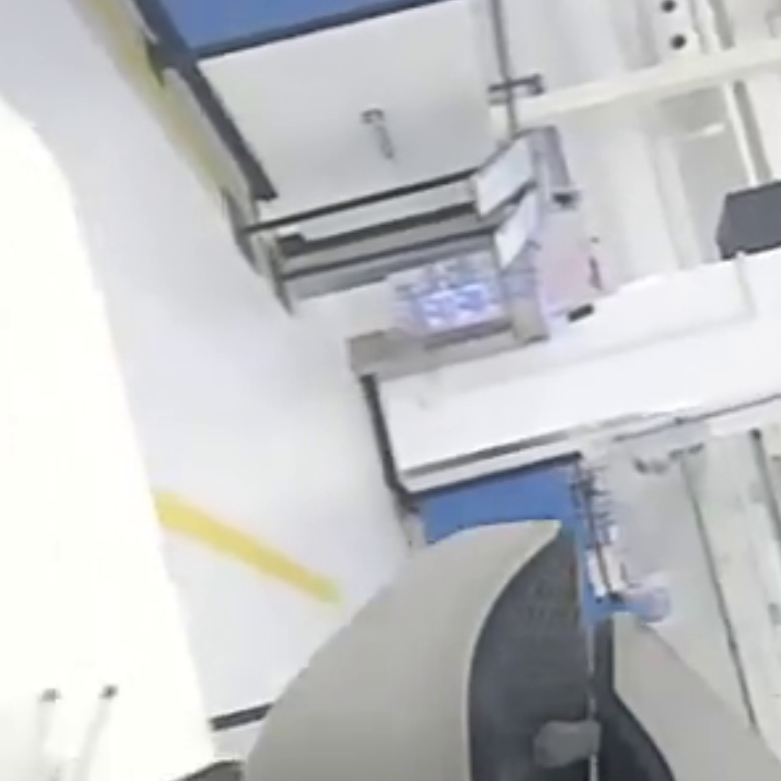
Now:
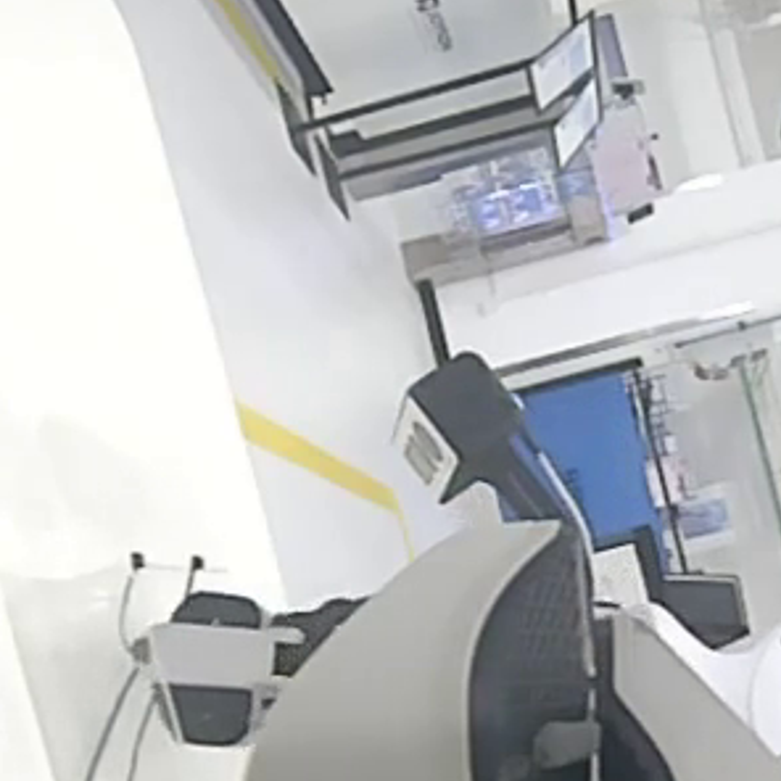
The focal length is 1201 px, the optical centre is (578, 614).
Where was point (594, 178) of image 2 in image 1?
[536, 280]
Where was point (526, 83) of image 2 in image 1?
[468, 191]
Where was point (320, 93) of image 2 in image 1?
[266, 198]
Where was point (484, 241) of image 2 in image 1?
[427, 338]
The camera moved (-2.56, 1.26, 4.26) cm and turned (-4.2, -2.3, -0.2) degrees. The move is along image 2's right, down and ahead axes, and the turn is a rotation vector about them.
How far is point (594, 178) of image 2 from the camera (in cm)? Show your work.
In image 1: (536, 280)
Lens distortion: small
Without the rotation = (536, 280) rotated by (4.2, 2.3, 0.2) degrees = (585, 183)
Shift in x = 585 - 594 = -9 px, too small to triangulate
Estimated depth ≈ 394.4 cm
